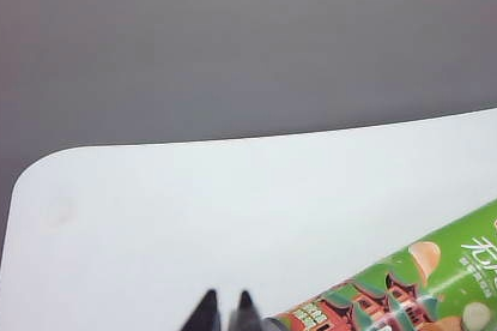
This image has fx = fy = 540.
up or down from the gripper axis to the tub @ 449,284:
down
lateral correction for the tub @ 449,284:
right
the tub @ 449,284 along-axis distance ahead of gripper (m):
0.14
